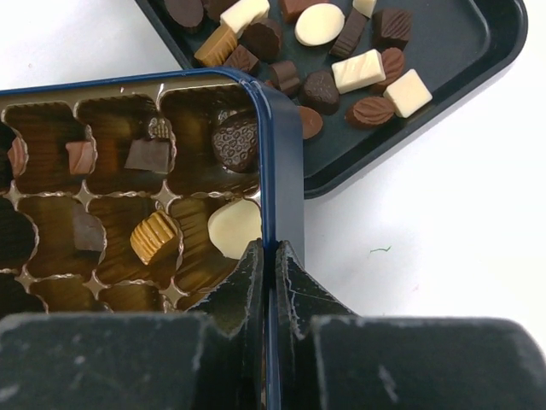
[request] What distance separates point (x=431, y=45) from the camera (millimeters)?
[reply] 293 millimeters
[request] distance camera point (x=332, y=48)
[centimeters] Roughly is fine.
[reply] 27 centimeters
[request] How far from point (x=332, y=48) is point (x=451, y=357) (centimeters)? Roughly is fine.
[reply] 27 centimeters
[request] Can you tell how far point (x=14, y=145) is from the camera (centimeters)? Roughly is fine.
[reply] 20 centimeters
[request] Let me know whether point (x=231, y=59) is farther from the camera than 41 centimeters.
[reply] no
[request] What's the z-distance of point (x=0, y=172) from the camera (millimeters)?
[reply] 199 millimeters
